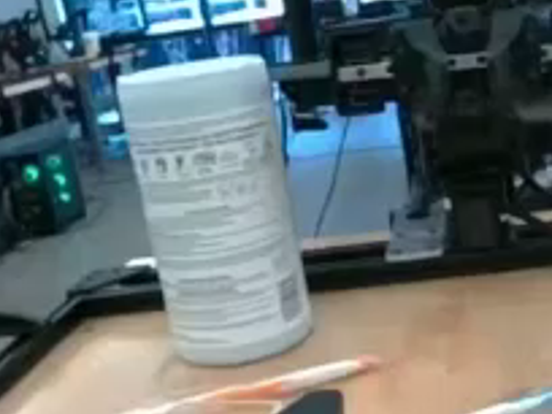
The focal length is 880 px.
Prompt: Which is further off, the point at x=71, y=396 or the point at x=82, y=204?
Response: the point at x=82, y=204

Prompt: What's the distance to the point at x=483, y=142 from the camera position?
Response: 28.3 inches

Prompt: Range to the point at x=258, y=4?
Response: 205.2 inches

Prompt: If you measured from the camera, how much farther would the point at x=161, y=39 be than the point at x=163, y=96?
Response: 186.4 inches

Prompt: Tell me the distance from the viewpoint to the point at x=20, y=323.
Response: 29.4 inches

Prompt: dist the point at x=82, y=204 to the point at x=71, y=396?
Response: 176.7 inches

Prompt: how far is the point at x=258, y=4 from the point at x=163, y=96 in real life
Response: 186.5 inches

